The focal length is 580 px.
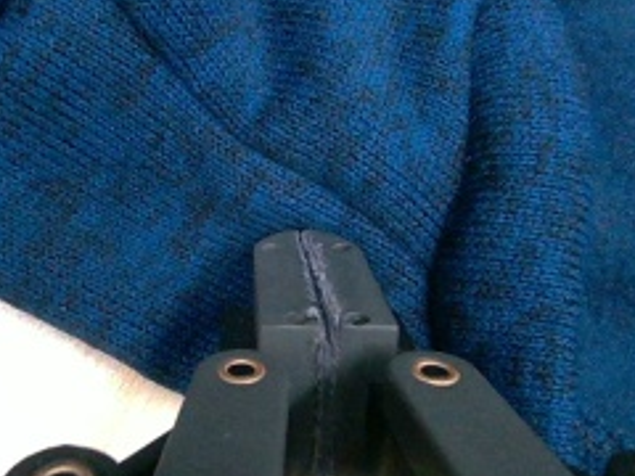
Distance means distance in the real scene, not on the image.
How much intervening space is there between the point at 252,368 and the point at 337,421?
16 millimetres

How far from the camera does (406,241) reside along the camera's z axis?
0.106 meters

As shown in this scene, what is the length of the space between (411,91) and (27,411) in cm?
10.5

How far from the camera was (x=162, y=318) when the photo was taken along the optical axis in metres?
0.108

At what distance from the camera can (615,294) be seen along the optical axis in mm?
139

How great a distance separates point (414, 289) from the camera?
0.103 metres

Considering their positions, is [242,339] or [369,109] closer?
[242,339]

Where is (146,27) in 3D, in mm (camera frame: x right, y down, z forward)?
(-35, -44, 116)

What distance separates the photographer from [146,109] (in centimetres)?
11.4

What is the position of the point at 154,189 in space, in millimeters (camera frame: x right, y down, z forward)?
(-33, -10, 114)

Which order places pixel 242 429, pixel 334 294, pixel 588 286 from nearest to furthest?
pixel 242 429 < pixel 334 294 < pixel 588 286

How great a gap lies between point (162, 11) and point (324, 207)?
5.5 cm

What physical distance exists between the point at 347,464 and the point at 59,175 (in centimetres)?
7.6

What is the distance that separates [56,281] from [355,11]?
3.44 inches

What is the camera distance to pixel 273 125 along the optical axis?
0.402 ft

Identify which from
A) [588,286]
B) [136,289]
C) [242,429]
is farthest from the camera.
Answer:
[588,286]

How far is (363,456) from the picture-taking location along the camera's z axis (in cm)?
8.1

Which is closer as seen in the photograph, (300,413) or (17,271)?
(300,413)

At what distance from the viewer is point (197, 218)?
4.49 inches

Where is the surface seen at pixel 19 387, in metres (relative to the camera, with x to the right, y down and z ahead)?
(-0.057, 0.029, 0.104)

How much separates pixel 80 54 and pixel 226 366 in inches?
2.94

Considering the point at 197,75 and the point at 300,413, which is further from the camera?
the point at 197,75

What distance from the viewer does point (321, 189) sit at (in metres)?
0.107
